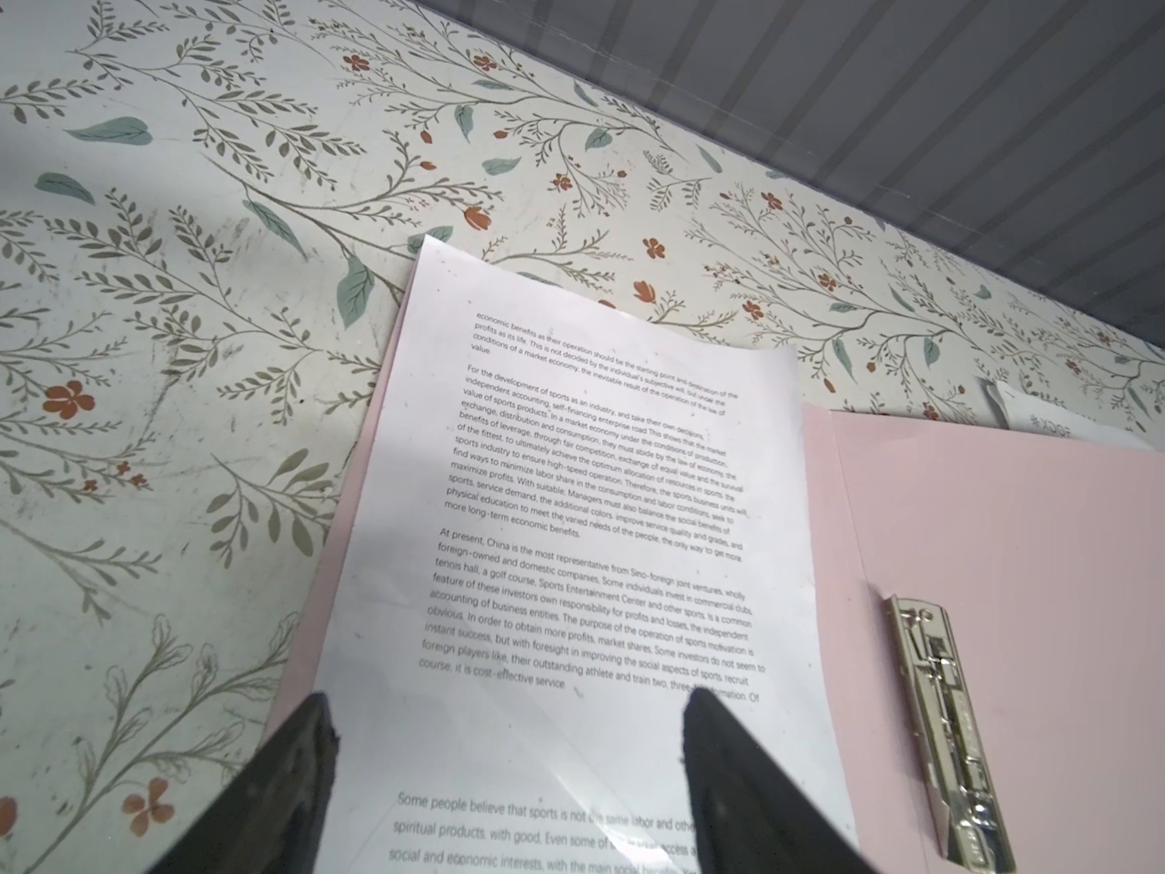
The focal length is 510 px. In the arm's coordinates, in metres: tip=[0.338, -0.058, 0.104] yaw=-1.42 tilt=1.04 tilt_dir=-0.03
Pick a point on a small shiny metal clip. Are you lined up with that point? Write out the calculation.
Small shiny metal clip: pixel (973, 839)
Spot straight below the gripper: (422, 739)
Error right in the picture ≈ 0.225 m
Error up in the picture ≈ -0.033 m
Picture right, in the arm's axes = (cos(yaw), sin(yaw)) = (cos(-1.42), sin(-1.42)) = (0.150, -0.989)
Picture up, in the arm's axes = (-sin(yaw), cos(yaw)) = (0.989, 0.150)
Move = error right × picture right + error up × picture up = 0.225 × (0.150, -0.989) + (-0.033) × (0.989, 0.150) = (0.001, -0.227) m
Goal = tip + move = (0.338, -0.058) + (0.001, -0.227) = (0.339, -0.285) m
Distance to move = √(0.001² + (-0.227)²) = 0.227 m
Lined up (within 0.02 m)? 0.227 ≥ 0.02, so no
